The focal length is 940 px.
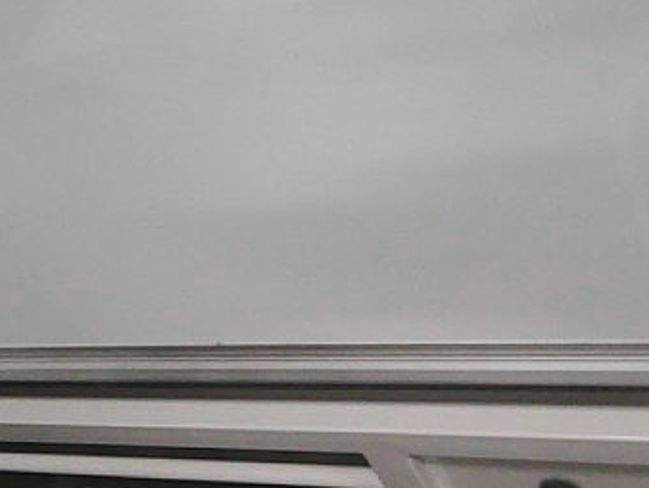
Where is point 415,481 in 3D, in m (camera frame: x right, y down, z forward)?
(0.039, 0.101, 0.393)

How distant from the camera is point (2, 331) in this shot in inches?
14.73

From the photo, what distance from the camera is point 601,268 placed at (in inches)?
10.43

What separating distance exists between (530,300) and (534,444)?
0.269 ft

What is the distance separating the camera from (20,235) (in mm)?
321

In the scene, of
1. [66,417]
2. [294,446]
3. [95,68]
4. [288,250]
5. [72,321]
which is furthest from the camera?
[66,417]

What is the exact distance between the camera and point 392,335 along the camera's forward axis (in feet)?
1.030

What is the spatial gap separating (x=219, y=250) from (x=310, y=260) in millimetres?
30

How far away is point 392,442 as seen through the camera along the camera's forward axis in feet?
1.208

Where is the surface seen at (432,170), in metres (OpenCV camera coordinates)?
(0.029, -0.020, 0.251)

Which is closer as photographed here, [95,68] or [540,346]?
[95,68]

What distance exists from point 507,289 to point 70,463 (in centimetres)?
29.2

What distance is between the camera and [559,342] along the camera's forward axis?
0.296 m

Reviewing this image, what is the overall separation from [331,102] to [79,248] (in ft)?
0.392

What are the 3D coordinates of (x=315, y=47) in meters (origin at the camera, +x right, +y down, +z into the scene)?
(-0.002, -0.047, 0.230)

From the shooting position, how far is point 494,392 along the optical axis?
352 mm

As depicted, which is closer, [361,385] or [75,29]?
[75,29]

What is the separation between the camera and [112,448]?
46.9cm

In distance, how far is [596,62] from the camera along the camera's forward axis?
0.702 ft

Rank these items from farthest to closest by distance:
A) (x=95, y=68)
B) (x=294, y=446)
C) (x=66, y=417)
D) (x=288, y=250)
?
(x=66, y=417) > (x=294, y=446) > (x=288, y=250) > (x=95, y=68)

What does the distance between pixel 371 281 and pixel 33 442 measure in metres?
0.272

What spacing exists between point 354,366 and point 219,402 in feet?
0.292

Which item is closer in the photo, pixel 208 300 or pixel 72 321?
pixel 208 300
